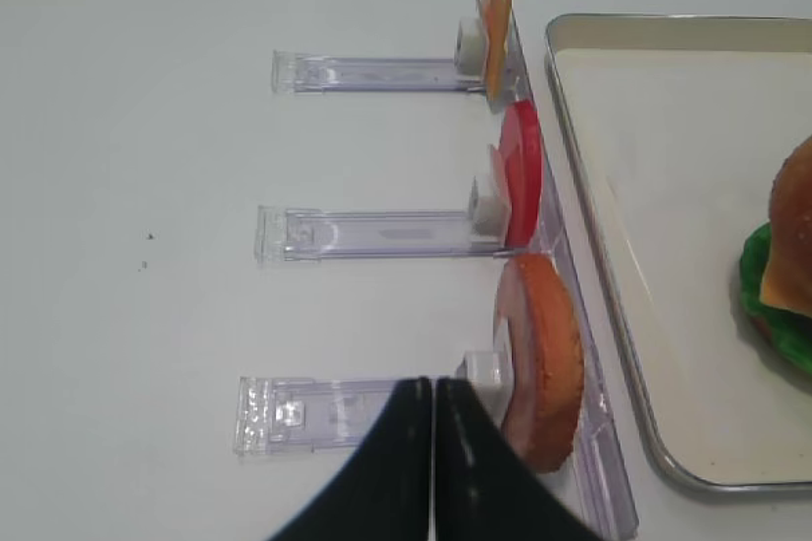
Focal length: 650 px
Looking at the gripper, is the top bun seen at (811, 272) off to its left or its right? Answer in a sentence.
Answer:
Relative to the gripper, the top bun seen at (811, 272) is on the right.
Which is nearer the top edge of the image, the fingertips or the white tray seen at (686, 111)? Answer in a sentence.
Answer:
The white tray seen at (686, 111) is nearer the top of the image than the fingertips.
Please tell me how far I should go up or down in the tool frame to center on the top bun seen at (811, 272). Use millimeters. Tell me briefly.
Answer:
You'd move 48 mm down.
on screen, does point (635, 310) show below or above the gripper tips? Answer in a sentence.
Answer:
Point (635, 310) appears above the gripper tips in the photo.
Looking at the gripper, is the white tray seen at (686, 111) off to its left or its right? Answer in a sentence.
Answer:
Relative to the gripper, the white tray seen at (686, 111) is on the right.
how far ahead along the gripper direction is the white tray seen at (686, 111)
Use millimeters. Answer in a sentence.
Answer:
The forward distance from the fingertips along the approach axis to the white tray seen at (686, 111) is 367 mm.
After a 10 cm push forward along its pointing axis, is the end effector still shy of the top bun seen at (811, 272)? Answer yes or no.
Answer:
yes
